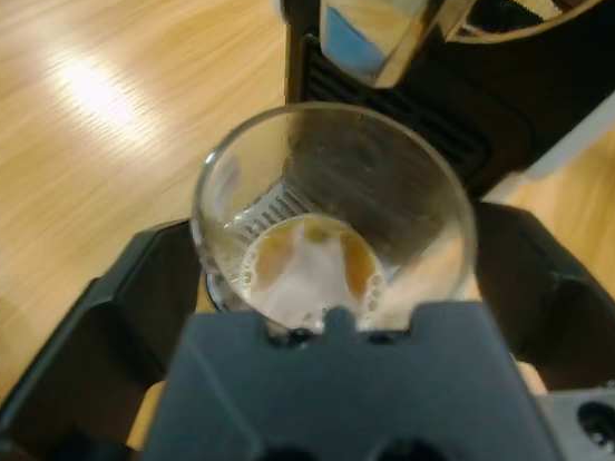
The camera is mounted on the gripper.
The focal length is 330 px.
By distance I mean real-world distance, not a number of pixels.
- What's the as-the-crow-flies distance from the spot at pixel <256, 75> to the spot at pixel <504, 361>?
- 258 mm
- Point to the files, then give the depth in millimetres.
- This photo doesn't show any files.
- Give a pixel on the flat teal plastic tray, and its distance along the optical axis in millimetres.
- I can't answer that: there isn't a flat teal plastic tray in the photo.
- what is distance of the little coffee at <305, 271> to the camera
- 118 mm
